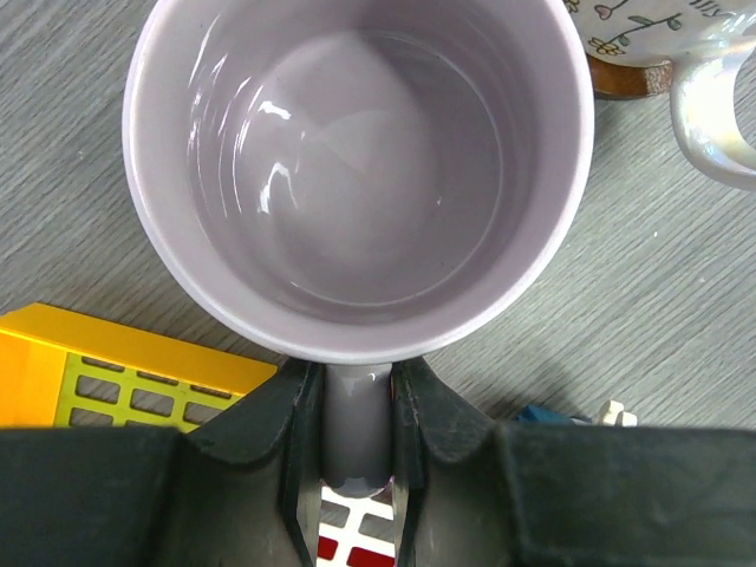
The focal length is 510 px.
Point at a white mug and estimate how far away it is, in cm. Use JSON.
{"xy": [359, 132], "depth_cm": 13.5}
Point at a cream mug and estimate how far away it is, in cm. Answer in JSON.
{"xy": [701, 34], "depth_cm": 13.7}
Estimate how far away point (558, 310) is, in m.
0.212
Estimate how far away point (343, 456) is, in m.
0.114
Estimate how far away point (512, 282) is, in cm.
10.0
